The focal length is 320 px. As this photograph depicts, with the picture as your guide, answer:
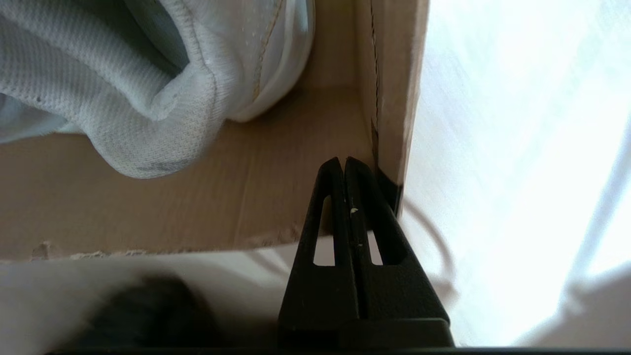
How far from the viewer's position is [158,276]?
13.19 inches

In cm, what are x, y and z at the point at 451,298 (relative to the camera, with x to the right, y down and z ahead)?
(15.3, 13.7, 36.3)

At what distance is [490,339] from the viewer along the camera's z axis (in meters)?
0.428

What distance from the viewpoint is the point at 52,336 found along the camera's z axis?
0.421 meters

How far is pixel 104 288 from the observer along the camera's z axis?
353 mm

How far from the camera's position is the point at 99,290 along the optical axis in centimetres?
35.6

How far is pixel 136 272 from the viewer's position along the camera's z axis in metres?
0.331

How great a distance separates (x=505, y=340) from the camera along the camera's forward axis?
426 mm

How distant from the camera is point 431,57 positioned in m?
0.198

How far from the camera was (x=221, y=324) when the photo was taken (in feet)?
1.294
